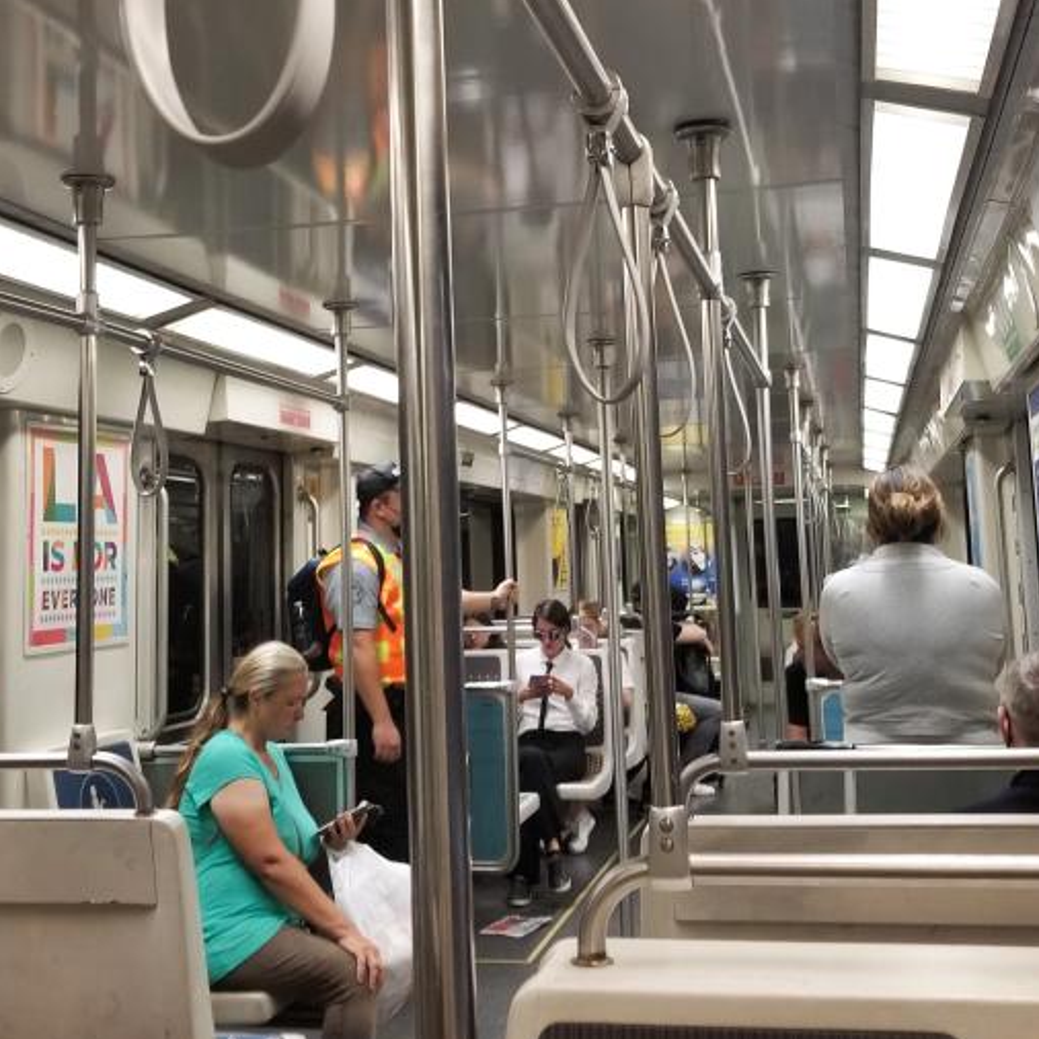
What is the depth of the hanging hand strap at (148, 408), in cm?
324.8
